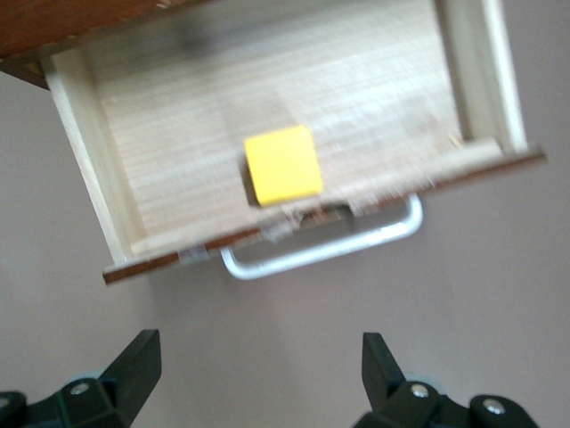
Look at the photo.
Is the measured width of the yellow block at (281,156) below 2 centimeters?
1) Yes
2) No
2
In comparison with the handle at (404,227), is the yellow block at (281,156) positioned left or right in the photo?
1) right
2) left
2
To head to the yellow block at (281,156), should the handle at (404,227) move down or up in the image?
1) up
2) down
1
